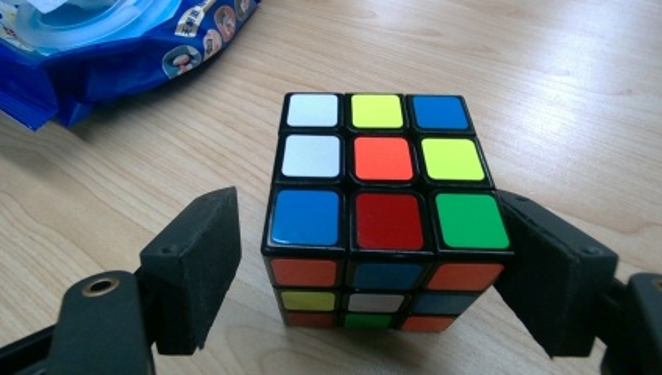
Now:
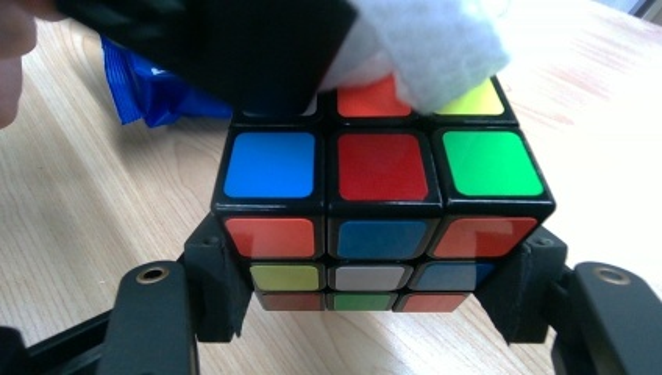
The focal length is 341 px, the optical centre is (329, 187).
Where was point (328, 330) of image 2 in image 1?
hidden
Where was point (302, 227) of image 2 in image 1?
moved
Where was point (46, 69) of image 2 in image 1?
out of view
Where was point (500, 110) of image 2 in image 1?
moved
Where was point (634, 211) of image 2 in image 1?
[504, 102]
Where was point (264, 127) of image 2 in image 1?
moved
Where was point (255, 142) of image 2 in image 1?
moved
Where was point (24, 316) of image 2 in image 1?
out of view
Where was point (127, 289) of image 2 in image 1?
on the gripper
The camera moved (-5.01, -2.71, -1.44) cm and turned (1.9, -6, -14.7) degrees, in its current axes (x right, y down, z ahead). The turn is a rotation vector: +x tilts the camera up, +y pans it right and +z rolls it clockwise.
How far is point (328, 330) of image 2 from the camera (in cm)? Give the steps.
In image 1: hidden, so can't triangulate
Depth ≈ 14.1 cm
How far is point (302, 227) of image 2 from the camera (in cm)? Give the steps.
In image 1: it moved, so can't triangulate
Depth ≈ 6.6 cm
